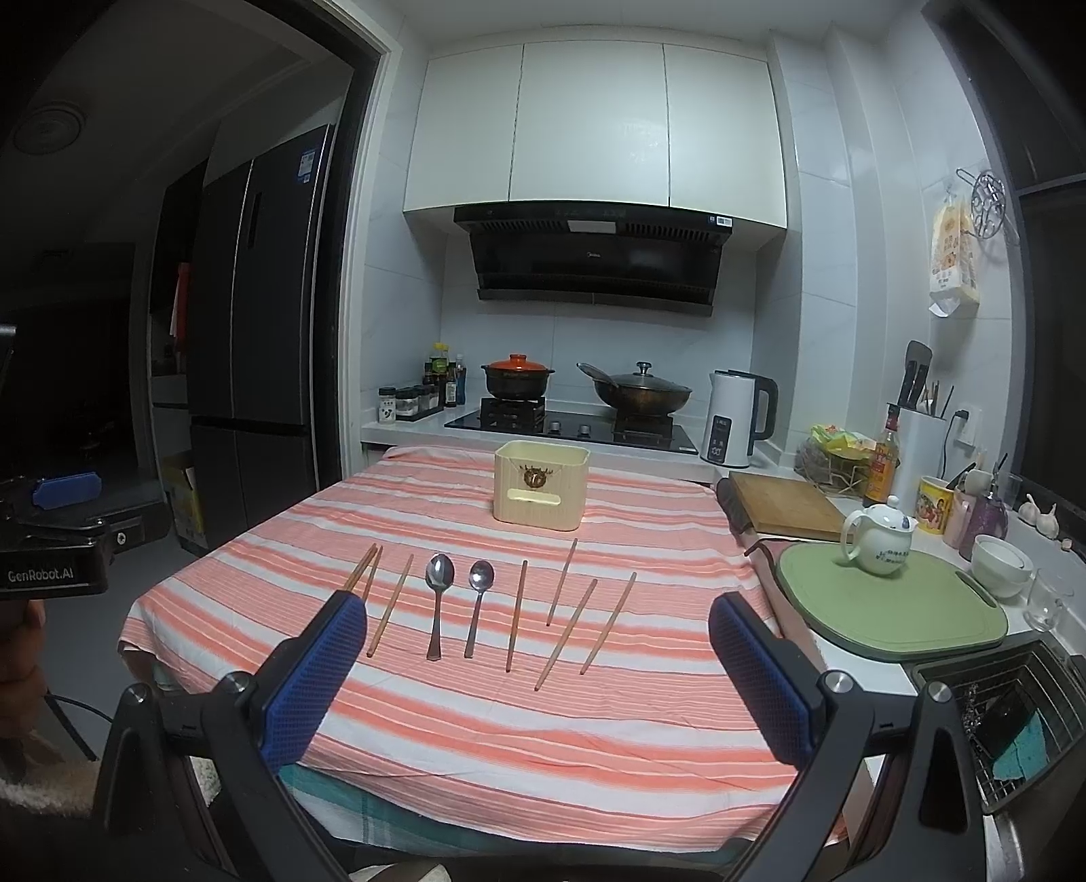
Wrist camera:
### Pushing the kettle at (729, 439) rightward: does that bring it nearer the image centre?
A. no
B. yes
A

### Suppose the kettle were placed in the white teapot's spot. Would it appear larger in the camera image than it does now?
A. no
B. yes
B

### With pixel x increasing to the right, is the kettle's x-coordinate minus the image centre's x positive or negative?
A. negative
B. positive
B

